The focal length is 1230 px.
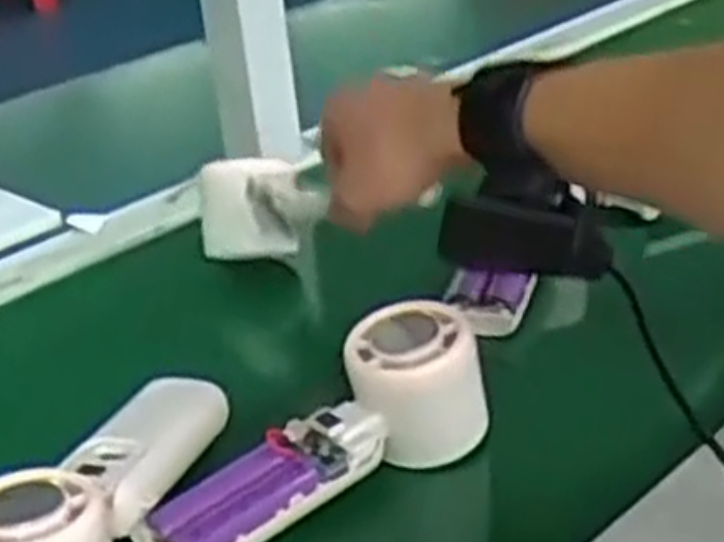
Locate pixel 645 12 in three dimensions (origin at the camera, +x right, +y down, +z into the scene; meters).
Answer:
(0.269, -0.245, 1.167)

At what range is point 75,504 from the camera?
45.4cm

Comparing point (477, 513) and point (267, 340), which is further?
point (267, 340)

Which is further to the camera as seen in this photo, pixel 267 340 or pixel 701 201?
pixel 267 340

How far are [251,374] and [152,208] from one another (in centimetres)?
15.2

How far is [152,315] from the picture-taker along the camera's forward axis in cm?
71.1

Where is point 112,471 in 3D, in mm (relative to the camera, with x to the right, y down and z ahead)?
(-101, 82, 497)

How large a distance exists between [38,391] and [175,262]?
0.107 m

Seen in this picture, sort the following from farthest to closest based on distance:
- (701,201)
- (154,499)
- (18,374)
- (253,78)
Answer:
1. (253,78)
2. (18,374)
3. (154,499)
4. (701,201)

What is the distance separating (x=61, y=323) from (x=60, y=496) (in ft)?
0.801

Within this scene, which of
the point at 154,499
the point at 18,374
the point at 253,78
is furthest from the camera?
the point at 253,78

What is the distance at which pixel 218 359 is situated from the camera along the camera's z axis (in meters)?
0.728

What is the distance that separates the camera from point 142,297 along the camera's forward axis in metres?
0.709

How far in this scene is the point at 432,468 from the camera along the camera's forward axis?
0.535 meters

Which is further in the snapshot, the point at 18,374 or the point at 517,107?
the point at 18,374

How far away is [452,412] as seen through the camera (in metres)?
0.528

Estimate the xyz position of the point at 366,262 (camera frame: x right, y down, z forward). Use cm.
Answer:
(0.3, -0.5, 82.8)

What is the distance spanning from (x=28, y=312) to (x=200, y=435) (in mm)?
186

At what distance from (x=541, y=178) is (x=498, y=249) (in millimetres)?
34

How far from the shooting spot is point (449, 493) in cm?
53.7

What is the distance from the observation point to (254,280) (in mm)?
735

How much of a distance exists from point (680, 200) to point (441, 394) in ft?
0.442

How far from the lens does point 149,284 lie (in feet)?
2.334
